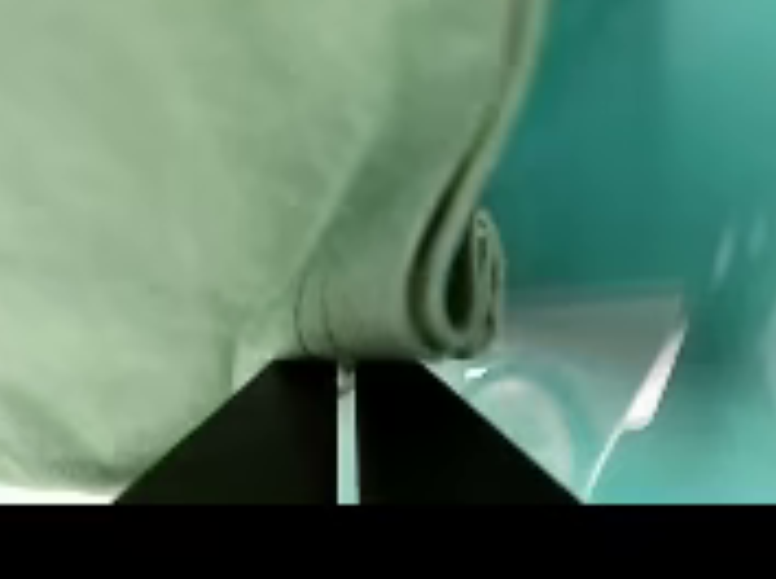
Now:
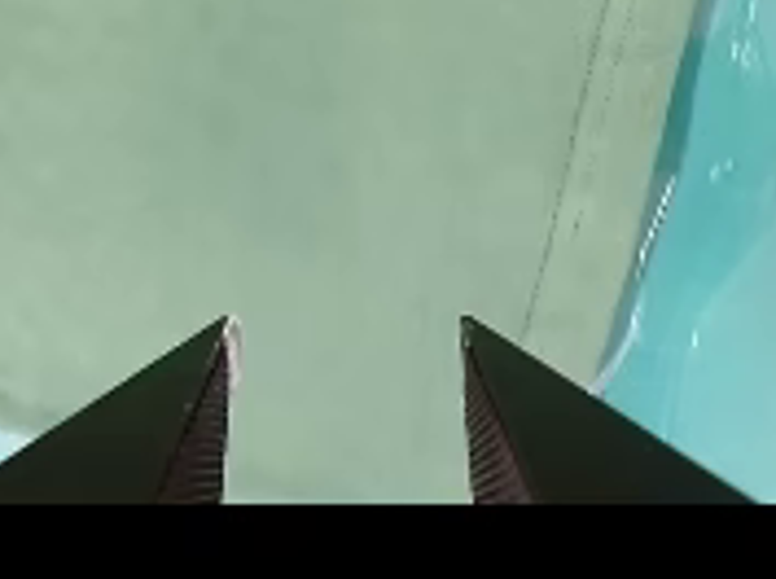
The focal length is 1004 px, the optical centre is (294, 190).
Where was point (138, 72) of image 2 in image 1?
out of view
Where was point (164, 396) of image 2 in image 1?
on the gripper
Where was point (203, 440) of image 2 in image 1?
on the gripper
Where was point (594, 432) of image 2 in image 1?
on the gripper
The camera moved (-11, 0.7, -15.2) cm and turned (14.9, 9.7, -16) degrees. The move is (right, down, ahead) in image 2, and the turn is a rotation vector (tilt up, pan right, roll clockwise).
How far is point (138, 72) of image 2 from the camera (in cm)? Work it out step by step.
In image 1: out of view, so can't triangulate
Estimated depth ≈ 33.2 cm
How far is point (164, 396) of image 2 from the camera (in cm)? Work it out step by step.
In image 1: it moves with the camera, so can't triangulate
Estimated depth ≈ 13.4 cm
